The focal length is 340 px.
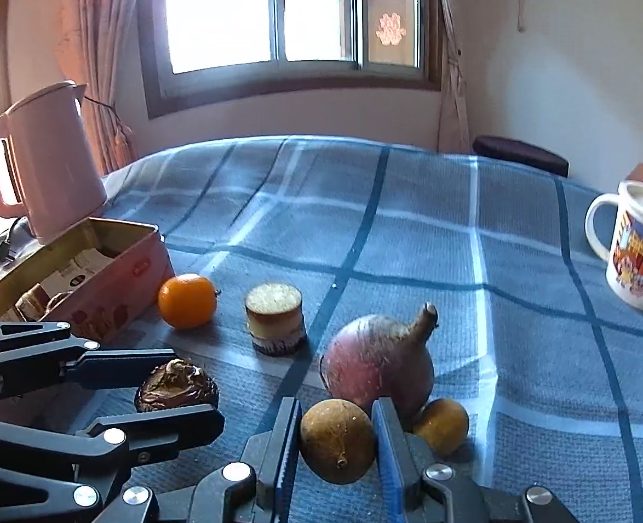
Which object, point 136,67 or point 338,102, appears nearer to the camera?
point 136,67

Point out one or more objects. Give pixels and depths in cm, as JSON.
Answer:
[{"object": "small tan fruit", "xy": [338, 441], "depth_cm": 9.0}, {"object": "purple root", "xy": [379, 361], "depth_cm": 12.7}]

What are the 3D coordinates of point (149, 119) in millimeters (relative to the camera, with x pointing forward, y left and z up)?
(1021, 607, 534)

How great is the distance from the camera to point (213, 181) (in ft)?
1.320

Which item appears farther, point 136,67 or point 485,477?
point 136,67

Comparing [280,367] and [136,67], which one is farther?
[136,67]

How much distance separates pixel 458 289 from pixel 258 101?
131.1 centimetres

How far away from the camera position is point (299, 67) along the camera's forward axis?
4.580ft

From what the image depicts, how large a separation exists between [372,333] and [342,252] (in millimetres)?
149

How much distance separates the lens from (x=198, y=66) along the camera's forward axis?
44.72 inches

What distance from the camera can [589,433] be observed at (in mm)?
120

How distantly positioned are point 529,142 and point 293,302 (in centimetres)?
240.8

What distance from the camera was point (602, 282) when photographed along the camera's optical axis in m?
0.239

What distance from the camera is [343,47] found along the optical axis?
1.547m

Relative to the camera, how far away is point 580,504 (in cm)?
8.9

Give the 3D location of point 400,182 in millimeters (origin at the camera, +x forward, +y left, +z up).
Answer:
(348, -83, 86)

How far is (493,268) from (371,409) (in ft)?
0.592

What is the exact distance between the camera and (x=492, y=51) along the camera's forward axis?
1.813 metres
